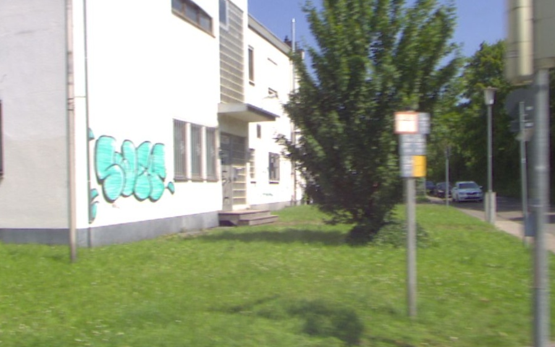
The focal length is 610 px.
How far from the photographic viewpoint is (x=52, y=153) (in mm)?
11689

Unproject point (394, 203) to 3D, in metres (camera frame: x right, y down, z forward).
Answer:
(2.24, 0.56, 11.76)

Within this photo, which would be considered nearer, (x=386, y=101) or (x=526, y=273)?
(x=526, y=273)

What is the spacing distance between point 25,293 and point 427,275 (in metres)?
5.20

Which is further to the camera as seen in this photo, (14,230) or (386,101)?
(14,230)

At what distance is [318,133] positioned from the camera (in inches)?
476

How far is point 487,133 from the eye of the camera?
62.0 metres

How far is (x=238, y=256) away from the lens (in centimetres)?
963

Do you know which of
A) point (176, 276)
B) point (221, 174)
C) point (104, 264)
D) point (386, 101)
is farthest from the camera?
point (221, 174)

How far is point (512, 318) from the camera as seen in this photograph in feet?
20.1

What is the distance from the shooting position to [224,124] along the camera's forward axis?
19194mm

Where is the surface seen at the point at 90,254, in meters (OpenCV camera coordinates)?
(-3.08, 1.28, 9.80)

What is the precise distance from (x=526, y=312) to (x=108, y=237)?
28.7 ft

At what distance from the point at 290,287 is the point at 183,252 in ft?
10.9

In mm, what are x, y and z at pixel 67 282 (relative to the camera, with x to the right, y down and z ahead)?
(-2619, 1300, 7377)

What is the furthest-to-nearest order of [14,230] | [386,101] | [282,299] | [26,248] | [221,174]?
[221,174] → [14,230] → [386,101] → [26,248] → [282,299]

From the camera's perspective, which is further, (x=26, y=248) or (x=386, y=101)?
(x=386, y=101)

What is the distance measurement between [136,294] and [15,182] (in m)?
6.28

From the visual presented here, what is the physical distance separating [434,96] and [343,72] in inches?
67.3

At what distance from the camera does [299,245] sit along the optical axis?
11306 mm

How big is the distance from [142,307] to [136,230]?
7.96 meters

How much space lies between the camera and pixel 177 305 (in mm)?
6326

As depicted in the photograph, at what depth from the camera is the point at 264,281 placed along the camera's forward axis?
7672 millimetres
